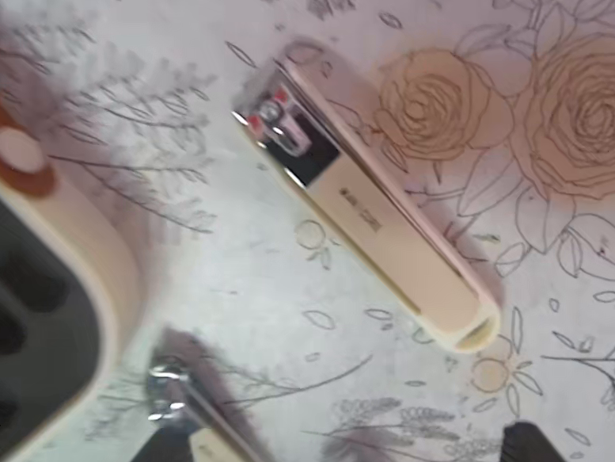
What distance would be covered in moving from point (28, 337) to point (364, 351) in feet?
0.292

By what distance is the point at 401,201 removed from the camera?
127 millimetres

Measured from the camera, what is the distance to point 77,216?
0.135 m

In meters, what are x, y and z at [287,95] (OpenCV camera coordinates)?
(-0.004, -0.030, 0.123)

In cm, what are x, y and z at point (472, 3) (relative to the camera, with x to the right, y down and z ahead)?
(4.0, -5.1, 12.0)

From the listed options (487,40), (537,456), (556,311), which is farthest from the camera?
(556,311)

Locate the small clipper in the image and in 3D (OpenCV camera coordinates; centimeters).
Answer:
(223, 434), at (-2.3, 5.2, 15.9)

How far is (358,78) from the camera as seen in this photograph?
0.421 feet

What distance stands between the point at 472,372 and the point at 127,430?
10.3cm

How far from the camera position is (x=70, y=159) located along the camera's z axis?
5.56 inches

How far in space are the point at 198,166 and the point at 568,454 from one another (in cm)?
13.4

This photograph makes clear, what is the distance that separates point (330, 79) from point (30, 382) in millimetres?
108

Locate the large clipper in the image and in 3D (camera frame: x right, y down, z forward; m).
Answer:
(372, 204), at (0.016, -0.006, 0.126)

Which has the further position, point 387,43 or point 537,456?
point 387,43

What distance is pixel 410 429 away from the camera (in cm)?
16.4

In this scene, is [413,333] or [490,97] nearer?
[490,97]

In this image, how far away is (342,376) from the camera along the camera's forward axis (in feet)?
0.521

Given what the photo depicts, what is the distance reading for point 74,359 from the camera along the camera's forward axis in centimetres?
14.7

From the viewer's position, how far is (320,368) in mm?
158
